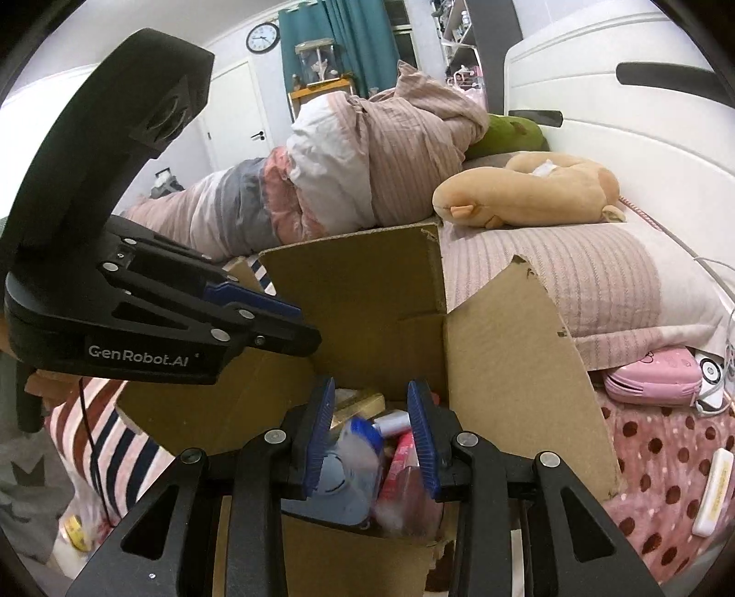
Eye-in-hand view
Camera-wise, point (x=453, y=172) or point (x=429, y=311), which is closer? Answer in JSON.
=> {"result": "point (x=429, y=311)"}
From where this photo was taken, how far away is point (x=280, y=386), in millimetres? Answer in JSON.
=> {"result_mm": 225}
Please tell me the depth of point (x=229, y=194) as seen from the camera. (Unit: millimetres) Answer in JSON.
=> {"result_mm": 598}
Camera-to-point (x=212, y=140) range, in millimetres? Answer in JSON.
=> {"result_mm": 2662}
If you stretched a string from point (x=229, y=194) straight to point (x=212, y=140), how long would it be, in millimetres? Answer in JSON.
=> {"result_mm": 3210}
Please tell me the depth of point (x=432, y=406) as seen from the camera. (Unit: millimetres) Answer in JSON.
=> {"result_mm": 96}
Looking at this photo, what's the depth of point (x=411, y=265), in millimetres? Answer in JSON.
=> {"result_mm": 180}
